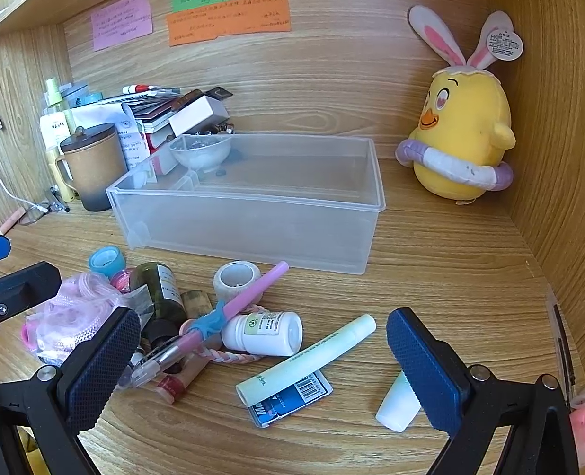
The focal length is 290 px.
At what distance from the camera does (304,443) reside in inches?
5.64

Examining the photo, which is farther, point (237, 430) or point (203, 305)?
point (203, 305)

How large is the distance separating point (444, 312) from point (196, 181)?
0.358m

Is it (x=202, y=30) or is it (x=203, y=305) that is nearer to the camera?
(x=203, y=305)

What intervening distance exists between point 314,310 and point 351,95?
0.342 meters

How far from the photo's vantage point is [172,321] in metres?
0.184

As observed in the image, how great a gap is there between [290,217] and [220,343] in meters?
0.110

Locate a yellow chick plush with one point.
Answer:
[463,136]

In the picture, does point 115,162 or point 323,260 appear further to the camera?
point 115,162

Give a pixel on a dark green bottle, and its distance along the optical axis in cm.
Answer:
(159, 288), 19.4 cm

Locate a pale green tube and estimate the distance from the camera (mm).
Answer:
(306, 360), 170 mm

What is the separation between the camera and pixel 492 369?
0.166 metres

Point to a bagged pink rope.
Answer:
(69, 317)

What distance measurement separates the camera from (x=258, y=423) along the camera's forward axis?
148 millimetres

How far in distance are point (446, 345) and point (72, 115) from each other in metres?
0.517

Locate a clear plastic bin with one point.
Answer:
(259, 208)

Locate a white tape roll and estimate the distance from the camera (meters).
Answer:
(236, 277), 0.235 meters

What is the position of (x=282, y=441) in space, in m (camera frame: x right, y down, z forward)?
(-0.003, 0.122, 0.145)

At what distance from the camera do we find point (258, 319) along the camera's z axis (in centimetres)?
18.1

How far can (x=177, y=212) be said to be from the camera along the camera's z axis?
0.252m

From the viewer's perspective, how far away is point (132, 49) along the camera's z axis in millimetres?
392

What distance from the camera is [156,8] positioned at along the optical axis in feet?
1.126

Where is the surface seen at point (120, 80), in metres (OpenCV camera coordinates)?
(-0.322, -0.303, 0.430)
